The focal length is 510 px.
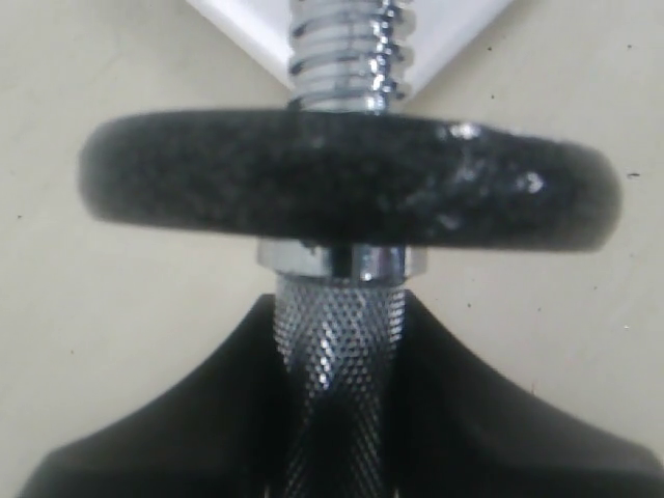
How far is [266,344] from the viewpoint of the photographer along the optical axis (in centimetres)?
9.4

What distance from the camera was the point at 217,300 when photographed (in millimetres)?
204

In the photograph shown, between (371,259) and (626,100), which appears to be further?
(626,100)

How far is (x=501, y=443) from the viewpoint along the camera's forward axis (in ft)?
0.20

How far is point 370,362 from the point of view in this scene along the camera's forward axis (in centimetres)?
9.0

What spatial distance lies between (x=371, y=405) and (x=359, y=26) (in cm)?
6.7

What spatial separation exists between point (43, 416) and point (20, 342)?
1.37 inches

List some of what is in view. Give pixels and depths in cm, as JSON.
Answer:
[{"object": "disc", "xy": [341, 192], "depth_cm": 6.6}, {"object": "dumbbell bar", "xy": [337, 342], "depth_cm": 8.9}]

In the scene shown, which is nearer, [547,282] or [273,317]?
[273,317]

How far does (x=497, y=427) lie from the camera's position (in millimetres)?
66

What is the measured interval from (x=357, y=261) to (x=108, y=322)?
163 millimetres

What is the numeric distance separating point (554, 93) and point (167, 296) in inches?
6.70

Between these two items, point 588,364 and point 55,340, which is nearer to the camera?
point 588,364

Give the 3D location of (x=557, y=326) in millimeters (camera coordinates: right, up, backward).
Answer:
(76, -33, -171)

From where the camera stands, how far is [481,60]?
7.81 inches

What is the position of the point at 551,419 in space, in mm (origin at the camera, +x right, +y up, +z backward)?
(30, -26, -69)

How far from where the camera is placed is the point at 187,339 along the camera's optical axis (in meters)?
0.20

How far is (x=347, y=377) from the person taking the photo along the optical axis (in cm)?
8.9
